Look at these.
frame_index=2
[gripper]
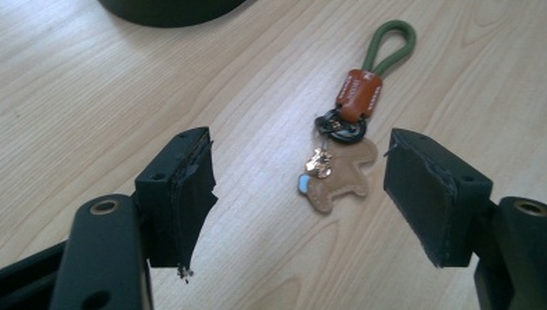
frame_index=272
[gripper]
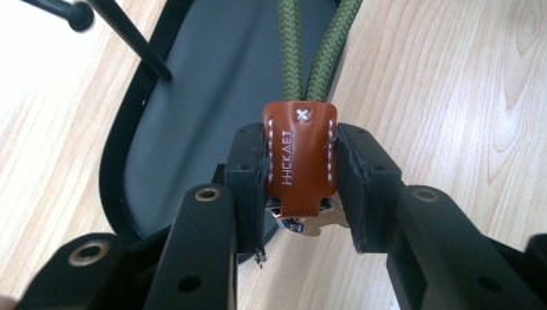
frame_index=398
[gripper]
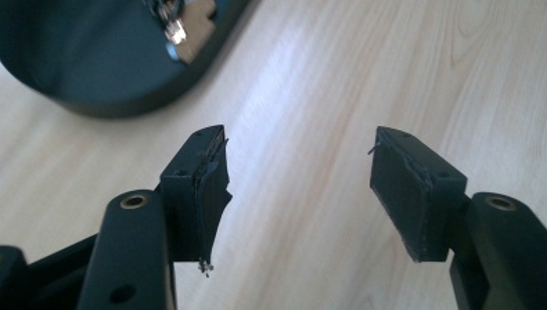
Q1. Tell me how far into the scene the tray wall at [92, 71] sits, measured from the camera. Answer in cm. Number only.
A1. 22.6

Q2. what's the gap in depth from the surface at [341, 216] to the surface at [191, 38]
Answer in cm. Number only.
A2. 3.0

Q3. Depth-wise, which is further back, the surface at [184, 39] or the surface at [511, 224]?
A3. surface at [184, 39]

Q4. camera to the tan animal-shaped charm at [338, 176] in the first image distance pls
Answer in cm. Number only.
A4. 18.9

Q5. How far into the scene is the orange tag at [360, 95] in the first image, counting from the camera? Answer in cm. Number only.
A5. 20.0

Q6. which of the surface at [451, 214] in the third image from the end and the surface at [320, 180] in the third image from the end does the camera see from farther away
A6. surface at [320, 180] in the third image from the end

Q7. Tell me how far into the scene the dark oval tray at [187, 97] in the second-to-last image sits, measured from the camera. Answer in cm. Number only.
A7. 27.1

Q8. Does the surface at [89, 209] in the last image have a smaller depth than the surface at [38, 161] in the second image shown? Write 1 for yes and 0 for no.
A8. 1

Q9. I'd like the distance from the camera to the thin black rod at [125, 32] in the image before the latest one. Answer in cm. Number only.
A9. 19.4

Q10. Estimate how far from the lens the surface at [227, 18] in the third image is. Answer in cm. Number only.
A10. 21.8

